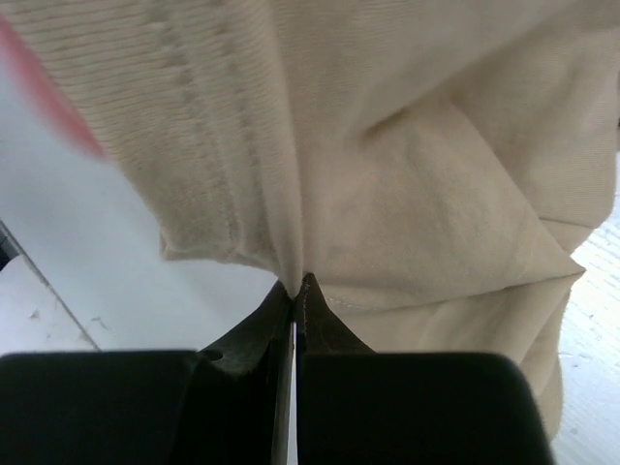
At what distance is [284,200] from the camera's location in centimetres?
11.0

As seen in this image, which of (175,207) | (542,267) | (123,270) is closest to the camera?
(175,207)

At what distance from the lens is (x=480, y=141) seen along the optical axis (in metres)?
0.178

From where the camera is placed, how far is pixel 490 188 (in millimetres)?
173

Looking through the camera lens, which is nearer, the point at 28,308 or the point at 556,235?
the point at 556,235

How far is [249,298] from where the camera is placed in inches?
9.07

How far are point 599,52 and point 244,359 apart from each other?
0.633ft

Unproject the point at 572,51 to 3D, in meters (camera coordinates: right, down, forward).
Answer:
(0.112, -0.079, 0.163)

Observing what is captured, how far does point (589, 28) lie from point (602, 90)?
0.087 feet

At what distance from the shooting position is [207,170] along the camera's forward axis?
0.101m

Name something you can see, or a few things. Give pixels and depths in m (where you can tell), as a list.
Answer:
- t-shirt [387,194]: 0.179 m
- hanger [44,87]

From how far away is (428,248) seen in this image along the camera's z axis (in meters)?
0.176

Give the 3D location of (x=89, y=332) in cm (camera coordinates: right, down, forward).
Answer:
(-14.9, 6.5, 25.4)

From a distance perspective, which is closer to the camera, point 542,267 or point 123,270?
point 542,267

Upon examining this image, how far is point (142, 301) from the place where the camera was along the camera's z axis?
24.9 centimetres

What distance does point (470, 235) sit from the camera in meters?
0.171

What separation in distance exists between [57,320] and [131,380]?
28.5cm

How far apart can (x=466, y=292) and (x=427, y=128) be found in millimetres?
79
